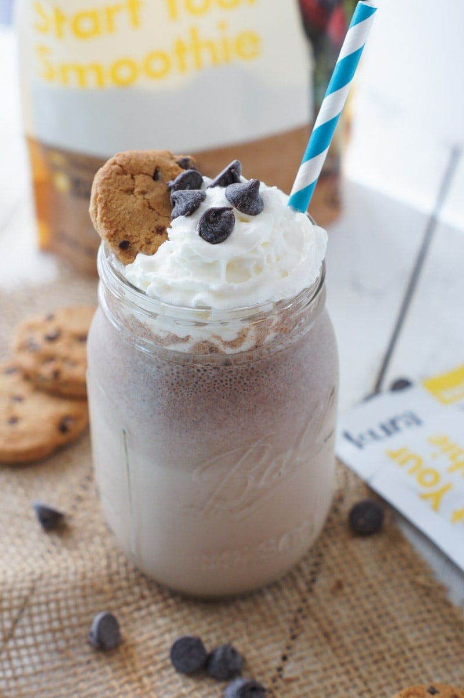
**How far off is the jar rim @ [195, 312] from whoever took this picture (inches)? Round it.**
~15 inches.

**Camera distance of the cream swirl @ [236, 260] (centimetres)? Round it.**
~37 centimetres.

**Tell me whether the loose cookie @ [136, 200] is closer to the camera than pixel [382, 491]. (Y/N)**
Y.

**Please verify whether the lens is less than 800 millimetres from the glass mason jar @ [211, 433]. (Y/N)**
Y.

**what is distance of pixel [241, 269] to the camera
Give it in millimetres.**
~373 millimetres.

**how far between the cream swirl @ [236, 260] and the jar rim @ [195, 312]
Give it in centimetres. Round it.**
~2 centimetres.

